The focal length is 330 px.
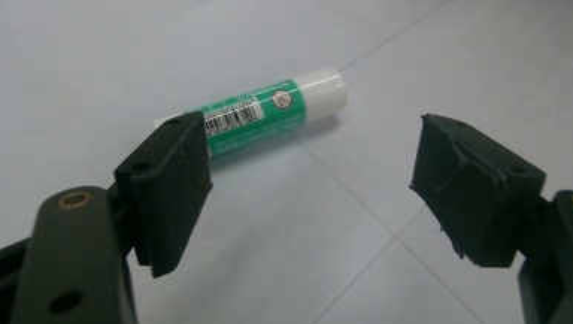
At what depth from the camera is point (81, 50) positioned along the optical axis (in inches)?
7.61

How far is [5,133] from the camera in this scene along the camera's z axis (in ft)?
0.531

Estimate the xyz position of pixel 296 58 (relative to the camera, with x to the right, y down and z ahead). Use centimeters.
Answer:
(0.6, -6.5, 20.6)

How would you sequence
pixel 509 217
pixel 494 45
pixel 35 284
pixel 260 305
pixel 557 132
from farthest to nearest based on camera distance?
pixel 494 45 > pixel 557 132 > pixel 260 305 > pixel 509 217 > pixel 35 284

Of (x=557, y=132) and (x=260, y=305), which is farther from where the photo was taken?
(x=557, y=132)

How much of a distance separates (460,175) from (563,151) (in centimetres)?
15.8

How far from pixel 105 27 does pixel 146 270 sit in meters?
0.157

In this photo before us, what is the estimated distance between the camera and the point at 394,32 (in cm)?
22.8

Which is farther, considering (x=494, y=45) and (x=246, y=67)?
(x=494, y=45)

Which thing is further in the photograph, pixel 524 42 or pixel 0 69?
pixel 524 42

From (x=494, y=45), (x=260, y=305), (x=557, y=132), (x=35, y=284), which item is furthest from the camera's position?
(x=494, y=45)

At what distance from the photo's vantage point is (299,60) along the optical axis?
205 millimetres

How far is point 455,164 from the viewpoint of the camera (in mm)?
87

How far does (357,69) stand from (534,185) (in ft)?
0.489

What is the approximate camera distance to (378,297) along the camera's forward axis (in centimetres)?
13.9

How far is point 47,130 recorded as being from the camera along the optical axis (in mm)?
165

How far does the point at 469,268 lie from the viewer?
15.0 centimetres

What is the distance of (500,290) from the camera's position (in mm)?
146

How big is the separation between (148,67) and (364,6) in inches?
6.24

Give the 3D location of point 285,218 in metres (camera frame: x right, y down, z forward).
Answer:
(0.000, 0.027, 0.154)

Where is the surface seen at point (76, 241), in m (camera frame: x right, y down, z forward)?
(-0.041, 0.015, 0.063)

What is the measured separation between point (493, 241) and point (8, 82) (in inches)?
9.17

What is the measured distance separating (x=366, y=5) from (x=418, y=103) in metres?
0.095
